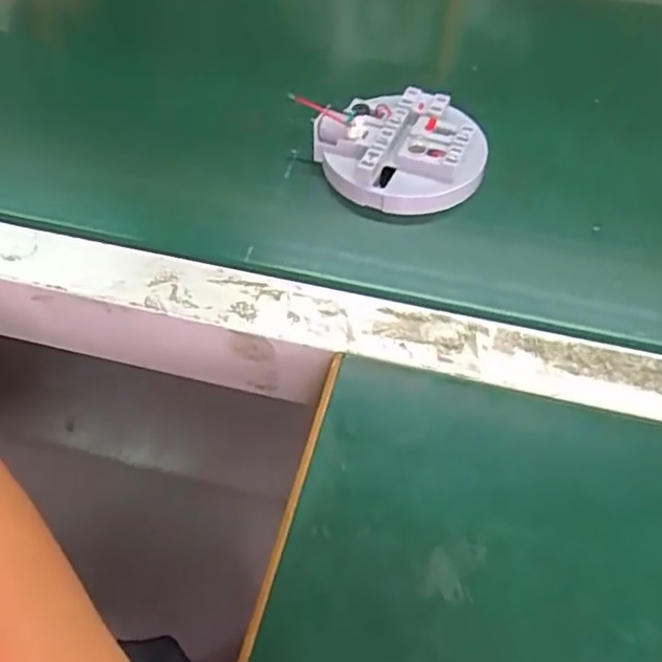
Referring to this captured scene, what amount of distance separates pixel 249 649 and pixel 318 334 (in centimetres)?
15.2

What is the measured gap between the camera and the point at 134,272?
14.18 inches

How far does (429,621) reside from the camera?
255mm

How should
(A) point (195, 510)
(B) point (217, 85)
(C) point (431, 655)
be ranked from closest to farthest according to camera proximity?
1. (C) point (431, 655)
2. (B) point (217, 85)
3. (A) point (195, 510)

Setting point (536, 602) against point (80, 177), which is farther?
point (80, 177)

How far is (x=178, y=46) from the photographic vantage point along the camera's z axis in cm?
89.0

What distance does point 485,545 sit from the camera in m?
0.27

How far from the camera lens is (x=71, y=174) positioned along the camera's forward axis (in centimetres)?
111.0

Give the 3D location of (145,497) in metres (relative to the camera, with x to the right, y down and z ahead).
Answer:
(-0.297, 0.265, 1.049)

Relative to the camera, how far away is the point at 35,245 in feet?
1.24

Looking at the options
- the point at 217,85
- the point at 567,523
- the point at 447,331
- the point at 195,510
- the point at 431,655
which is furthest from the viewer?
the point at 195,510

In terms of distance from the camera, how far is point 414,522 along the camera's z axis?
0.912 feet

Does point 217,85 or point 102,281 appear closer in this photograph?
point 102,281

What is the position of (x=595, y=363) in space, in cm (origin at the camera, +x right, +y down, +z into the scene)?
(13.1, 1.6, 32.6)

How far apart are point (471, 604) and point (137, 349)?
229 mm

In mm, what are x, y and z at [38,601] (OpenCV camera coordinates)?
(-99, 91, 221)

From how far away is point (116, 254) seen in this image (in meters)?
0.37

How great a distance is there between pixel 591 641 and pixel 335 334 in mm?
176

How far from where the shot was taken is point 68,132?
1083mm

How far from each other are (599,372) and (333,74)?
23.99 inches

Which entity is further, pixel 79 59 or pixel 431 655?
pixel 79 59

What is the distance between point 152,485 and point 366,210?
2.649ft

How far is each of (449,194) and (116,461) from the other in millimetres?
894
